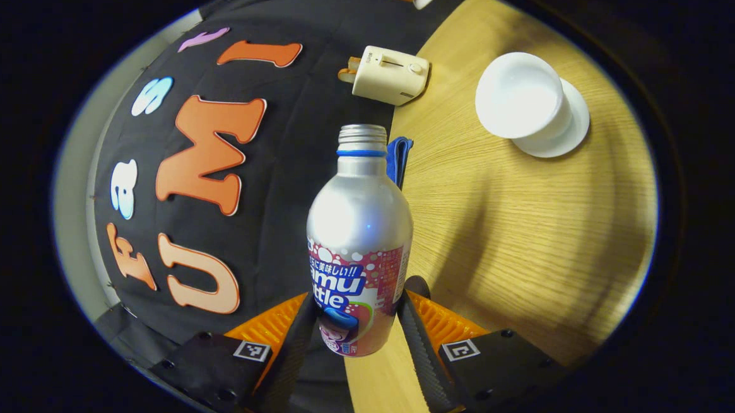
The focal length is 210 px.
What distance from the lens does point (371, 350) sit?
0.114m

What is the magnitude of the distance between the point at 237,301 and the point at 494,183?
0.690 meters

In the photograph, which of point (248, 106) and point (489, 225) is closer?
point (489, 225)

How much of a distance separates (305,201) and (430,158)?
0.331 meters

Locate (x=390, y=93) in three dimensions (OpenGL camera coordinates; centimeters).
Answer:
(5.9, 30.1, -40.1)

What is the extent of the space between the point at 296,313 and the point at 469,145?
0.881ft

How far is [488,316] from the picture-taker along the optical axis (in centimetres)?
13.0

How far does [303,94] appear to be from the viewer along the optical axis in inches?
18.05

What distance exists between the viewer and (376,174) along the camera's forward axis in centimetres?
10.0

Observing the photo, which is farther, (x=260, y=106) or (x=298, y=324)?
(x=260, y=106)

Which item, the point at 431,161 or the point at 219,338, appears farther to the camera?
the point at 431,161

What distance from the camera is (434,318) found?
96mm

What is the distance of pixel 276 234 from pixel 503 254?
1.621ft

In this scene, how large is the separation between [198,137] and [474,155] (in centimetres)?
64.0

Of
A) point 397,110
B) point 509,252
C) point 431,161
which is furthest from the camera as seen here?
point 397,110

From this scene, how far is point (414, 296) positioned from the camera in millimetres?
127

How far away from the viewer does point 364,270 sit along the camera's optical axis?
93mm

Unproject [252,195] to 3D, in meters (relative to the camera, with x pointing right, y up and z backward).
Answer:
(-0.292, 0.034, -0.456)

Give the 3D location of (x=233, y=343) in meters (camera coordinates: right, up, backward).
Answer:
(-0.059, -0.070, -0.055)

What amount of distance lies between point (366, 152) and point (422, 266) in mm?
229

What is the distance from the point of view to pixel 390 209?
0.314 ft

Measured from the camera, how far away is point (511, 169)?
15.3cm

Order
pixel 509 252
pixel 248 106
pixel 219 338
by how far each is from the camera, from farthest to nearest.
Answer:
pixel 248 106, pixel 509 252, pixel 219 338
